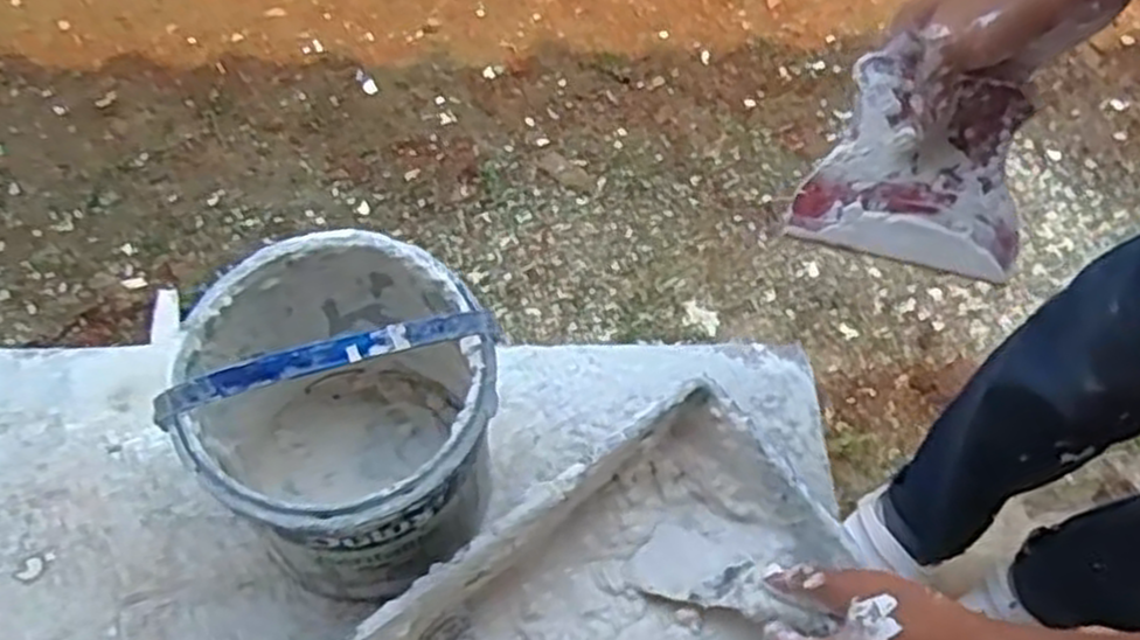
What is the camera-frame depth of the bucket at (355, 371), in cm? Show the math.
Opposite edges: (348, 227), (350, 601)
Actual size across the line of sight ≈ 19.6 cm
Size in pixels = √((350 - 348)² + (601 - 227)²) = 374 px
Focal length ≈ 920 px
Distance from the camera = focal length · actual size / size in pixels = 920 · 19.6 / 374 = 48.2 cm
